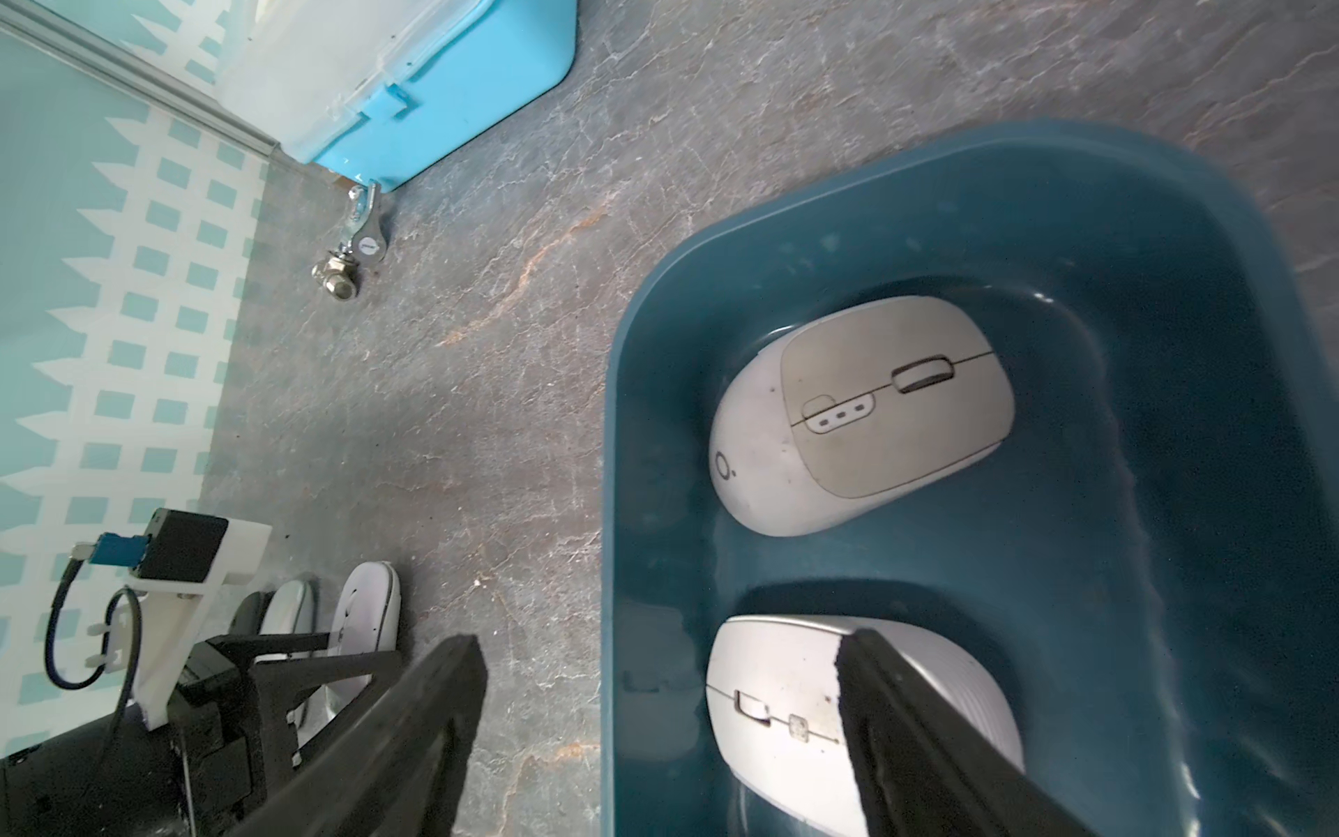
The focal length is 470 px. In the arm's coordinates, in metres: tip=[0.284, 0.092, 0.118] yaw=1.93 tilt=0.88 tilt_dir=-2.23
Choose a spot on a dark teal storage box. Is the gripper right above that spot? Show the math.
Dark teal storage box: pixel (1123, 559)
Spot straight below the gripper: (787, 617)
Error right in the picture: about 0.093 m
Error up in the picture: about 0.020 m
Picture right, in the arm's axes = (cos(yaw), sin(yaw)) = (cos(1.93), sin(1.93)) = (-0.352, 0.936)
Picture up, in the arm's axes = (-sin(yaw), cos(yaw)) = (-0.936, -0.352)
Move = error right * picture right + error up * picture up = 0.093 * (-0.352, 0.936) + 0.020 * (-0.936, -0.352) = (-0.051, 0.080) m
Target = tip + move = (0.284, 0.092) + (-0.051, 0.080) = (0.233, 0.172) m
Distance to move = sqrt((-0.051)^2 + 0.080^2) = 0.095 m
Lined up (within 0.02 m)? 0.095 >= 0.02, so no
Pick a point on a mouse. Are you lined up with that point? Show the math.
Mouse: pixel (867, 405)
Spot straight below the gripper: (787, 617)
Error right in the picture: about 0.033 m
Error up in the picture: about 0.063 m
Picture right, in the arm's axes = (cos(yaw), sin(yaw)) = (cos(1.93), sin(1.93)) = (-0.352, 0.936)
Picture up, in the arm's axes = (-sin(yaw), cos(yaw)) = (-0.936, -0.352)
Move = error right * picture right + error up * picture up = 0.033 * (-0.352, 0.936) + 0.063 * (-0.936, -0.352) = (-0.071, 0.009) m
Target = tip + move = (0.284, 0.092) + (-0.071, 0.009) = (0.213, 0.101) m
Distance to move = sqrt((-0.071)^2 + 0.009^2) = 0.072 m
Lined up (within 0.02 m)? 0.072 >= 0.02, so no
